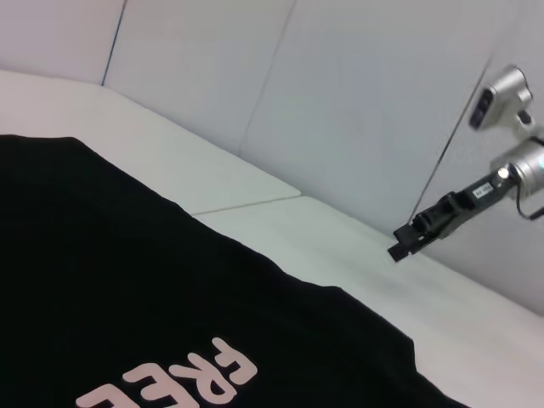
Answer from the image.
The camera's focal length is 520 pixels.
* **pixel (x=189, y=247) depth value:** 562 millimetres
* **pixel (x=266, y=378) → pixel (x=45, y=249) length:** 223 millimetres
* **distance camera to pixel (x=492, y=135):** 806 millimetres
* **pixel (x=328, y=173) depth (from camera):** 940 millimetres
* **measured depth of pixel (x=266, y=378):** 404 millimetres
